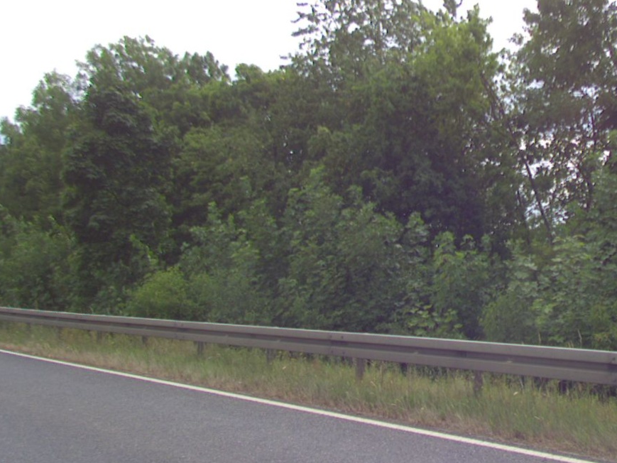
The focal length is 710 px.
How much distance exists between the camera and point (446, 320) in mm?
11001

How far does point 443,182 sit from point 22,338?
10151 mm

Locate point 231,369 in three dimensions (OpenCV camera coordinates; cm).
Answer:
(-109, 199, 1080)

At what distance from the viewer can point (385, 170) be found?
18.2 m

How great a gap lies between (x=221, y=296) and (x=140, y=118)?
26.2 feet

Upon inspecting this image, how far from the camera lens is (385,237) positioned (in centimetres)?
1251

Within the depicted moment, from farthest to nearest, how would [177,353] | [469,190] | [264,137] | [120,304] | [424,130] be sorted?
[264,137], [424,130], [120,304], [469,190], [177,353]

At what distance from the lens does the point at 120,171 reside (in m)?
20.2

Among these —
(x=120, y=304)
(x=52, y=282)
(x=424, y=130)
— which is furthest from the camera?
(x=52, y=282)

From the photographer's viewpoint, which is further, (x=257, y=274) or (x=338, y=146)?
(x=338, y=146)

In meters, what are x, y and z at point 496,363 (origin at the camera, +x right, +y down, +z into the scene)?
(1.90, 1.29, 6.91)

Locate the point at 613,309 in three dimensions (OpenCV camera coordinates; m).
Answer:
(4.03, 1.00, 8.85)

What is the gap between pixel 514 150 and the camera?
18183 mm

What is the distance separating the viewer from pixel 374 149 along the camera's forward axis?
18.3 m

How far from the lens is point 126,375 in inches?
450

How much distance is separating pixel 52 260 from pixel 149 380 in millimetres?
13258

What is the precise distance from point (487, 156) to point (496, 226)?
110 inches

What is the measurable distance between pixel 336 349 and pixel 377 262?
3741 mm

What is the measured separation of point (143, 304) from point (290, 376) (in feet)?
27.0

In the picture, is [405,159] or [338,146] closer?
[405,159]

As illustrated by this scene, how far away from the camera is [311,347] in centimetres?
936

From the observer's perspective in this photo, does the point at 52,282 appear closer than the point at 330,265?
No

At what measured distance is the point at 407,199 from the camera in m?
16.7
